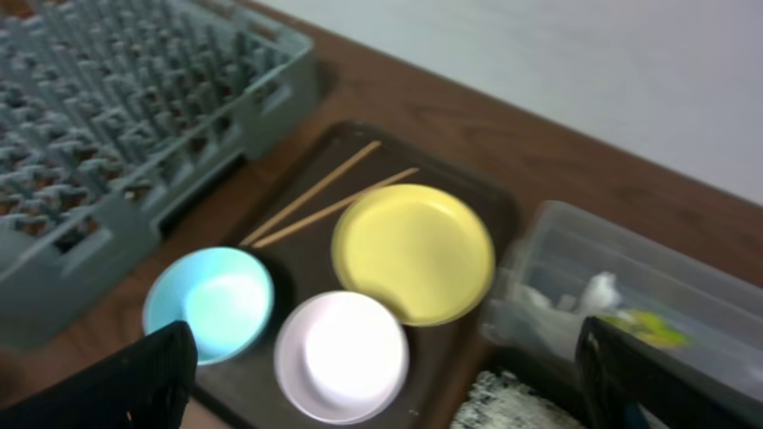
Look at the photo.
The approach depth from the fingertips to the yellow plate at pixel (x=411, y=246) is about 35.0cm.
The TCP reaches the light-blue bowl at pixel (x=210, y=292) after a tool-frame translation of 18.9cm left, 18.8cm down and 28.1cm forward.
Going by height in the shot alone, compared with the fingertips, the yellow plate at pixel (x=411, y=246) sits higher.
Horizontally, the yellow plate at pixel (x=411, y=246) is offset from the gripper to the right.
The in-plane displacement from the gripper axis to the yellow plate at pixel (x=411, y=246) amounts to 3.9cm right and 16.7cm down.
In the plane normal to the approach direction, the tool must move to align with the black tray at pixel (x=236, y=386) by 14.2cm left and 24.6cm down.
